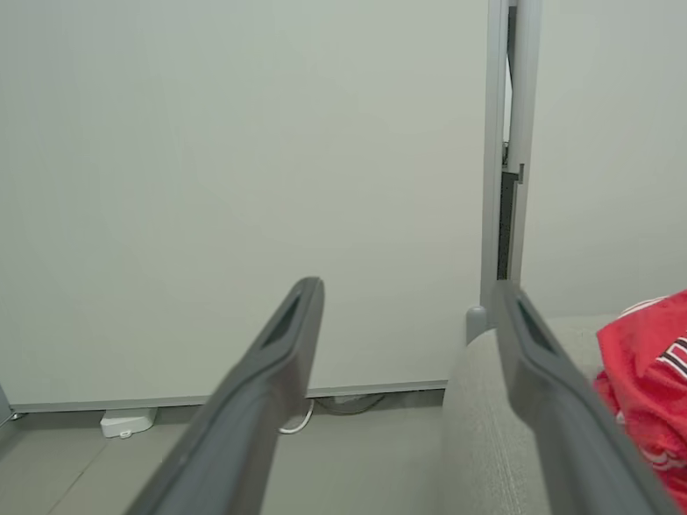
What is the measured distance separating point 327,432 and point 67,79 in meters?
0.743

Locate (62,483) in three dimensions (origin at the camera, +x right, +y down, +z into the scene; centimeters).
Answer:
(-50.4, 40.9, 82.0)

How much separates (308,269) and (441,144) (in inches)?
12.39

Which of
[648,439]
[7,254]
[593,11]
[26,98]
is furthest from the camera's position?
[7,254]

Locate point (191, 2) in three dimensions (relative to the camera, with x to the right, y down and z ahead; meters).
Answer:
(-0.217, -0.367, 0.656)

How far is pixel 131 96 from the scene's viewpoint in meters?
0.710

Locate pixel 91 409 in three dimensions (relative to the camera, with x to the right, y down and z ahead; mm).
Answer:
(-507, 309, 929)

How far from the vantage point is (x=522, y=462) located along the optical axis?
30.8cm

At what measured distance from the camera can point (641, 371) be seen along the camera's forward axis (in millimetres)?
245

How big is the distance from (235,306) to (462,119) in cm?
51.5

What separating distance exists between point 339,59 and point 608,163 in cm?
46.8

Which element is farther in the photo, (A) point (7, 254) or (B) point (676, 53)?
(A) point (7, 254)

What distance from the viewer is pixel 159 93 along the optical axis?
70.4 centimetres

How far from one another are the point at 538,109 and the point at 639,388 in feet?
1.752

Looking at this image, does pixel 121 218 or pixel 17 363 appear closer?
pixel 121 218

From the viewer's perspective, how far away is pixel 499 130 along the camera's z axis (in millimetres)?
671

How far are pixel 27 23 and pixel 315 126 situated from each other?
440 mm

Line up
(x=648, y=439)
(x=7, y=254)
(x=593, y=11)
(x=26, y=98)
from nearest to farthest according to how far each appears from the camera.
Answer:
(x=648, y=439), (x=593, y=11), (x=26, y=98), (x=7, y=254)

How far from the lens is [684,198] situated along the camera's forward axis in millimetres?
669

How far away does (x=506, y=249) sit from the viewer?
753mm

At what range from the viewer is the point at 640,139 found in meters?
0.646

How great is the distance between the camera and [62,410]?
0.935m

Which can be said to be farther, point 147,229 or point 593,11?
point 147,229
